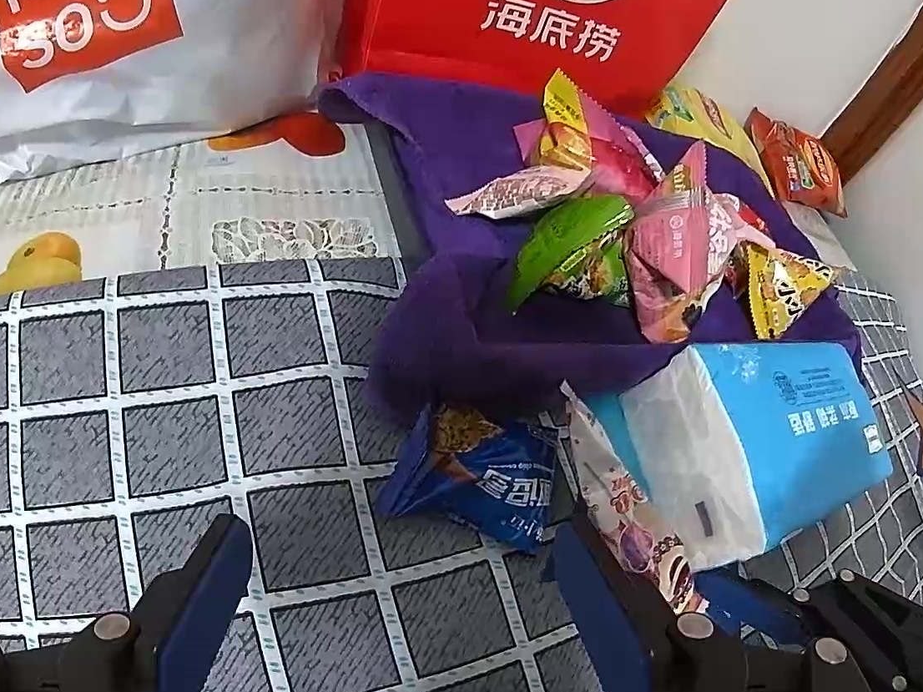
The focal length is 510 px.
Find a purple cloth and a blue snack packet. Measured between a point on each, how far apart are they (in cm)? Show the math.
Purple cloth: at (454, 328), depth ≈ 17.5 cm
Blue snack packet: at (479, 478), depth ≈ 17.3 cm
Gap in the image plane ≈ 5.2 cm
Depth gap = 17.5 - 17.3 = 0.2 cm
Distance = sqrt(gap in the image plane^2 + depth gap^2) = sqrt(5.2^2 + 0.2^2) = 5.2 cm
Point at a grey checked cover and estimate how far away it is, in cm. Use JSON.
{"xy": [78, 445], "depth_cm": 15.5}
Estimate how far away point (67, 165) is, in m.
0.223
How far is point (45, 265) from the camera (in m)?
0.190
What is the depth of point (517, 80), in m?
0.287
